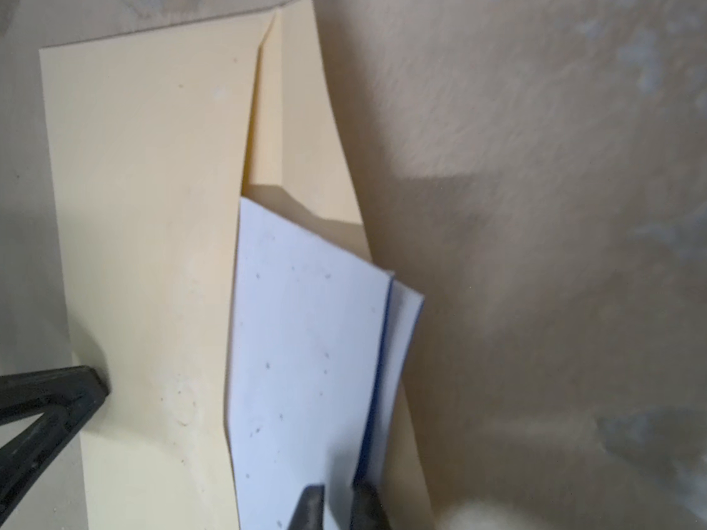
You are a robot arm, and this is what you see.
Query: Find the distance between the spot at (299, 295) and the camera. Tell me briefly.
Result: Depth: 10.9cm.
Query: Tell me how far into the scene the spot at (74, 42) sits, measured from the camera. Tell me briefly.
Result: That's 14.3cm.
Query: Which lies at a shorter distance from the camera: the spot at (216, 510) or the spot at (191, 25)? Tell me briefly.
Result: The spot at (191, 25) is closer.
Query: distance camera the spot at (307, 64)
Tell me briefly.
Result: Roughly 10.3cm.
Query: Is distance camera to the spot at (304, 450) smaller than 20cm?
Result: Yes
Query: What's the depth of the spot at (95, 468) in this frame? Tell me briefly.
Result: It's roughly 18.1cm from the lens.
